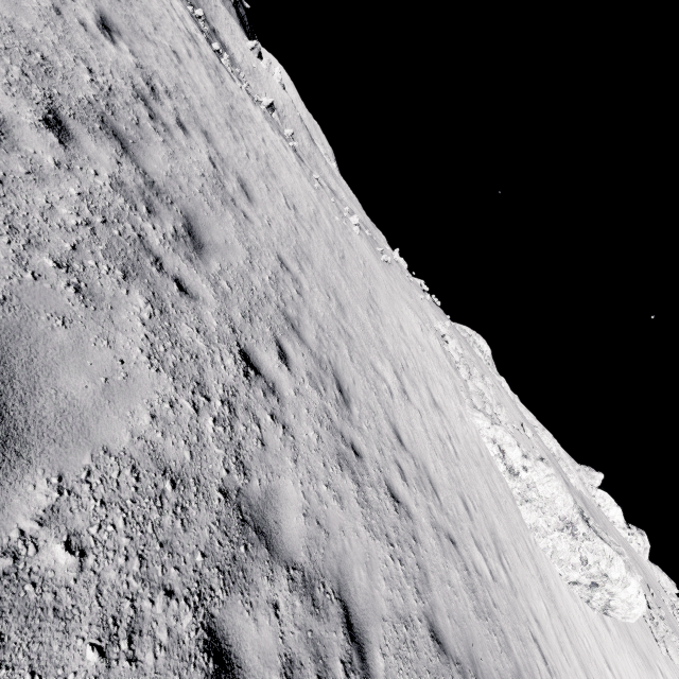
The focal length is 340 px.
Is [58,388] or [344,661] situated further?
[344,661]

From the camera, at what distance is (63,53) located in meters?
5.05

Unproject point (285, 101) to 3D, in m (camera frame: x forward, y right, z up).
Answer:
(78.50, -12.39, 55.07)

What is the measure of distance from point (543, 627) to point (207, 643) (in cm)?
1319

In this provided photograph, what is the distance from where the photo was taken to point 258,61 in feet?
254

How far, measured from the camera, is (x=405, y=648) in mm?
4531

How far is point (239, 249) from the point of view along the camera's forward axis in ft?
22.0

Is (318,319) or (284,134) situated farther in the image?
(284,134)

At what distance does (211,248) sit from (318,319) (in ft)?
10.9

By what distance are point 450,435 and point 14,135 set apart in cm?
1376

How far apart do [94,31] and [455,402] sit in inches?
671

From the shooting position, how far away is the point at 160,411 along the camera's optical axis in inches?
126

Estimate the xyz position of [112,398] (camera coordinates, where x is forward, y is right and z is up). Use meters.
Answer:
(2.85, -1.90, -0.49)

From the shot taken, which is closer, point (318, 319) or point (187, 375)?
point (187, 375)

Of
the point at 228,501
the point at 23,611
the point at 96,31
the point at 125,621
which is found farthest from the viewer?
the point at 96,31

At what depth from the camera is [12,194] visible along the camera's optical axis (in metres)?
3.04

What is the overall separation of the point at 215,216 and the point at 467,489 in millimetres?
11298

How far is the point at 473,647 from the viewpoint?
6.32m

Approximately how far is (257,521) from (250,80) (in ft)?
268

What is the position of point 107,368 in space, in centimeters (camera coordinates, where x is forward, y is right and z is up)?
(295, -202, -25)

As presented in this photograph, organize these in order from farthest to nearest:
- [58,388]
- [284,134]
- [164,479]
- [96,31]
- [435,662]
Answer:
[284,134] > [96,31] > [435,662] > [164,479] > [58,388]

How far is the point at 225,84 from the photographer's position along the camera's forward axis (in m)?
14.2

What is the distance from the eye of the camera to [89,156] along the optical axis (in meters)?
4.29
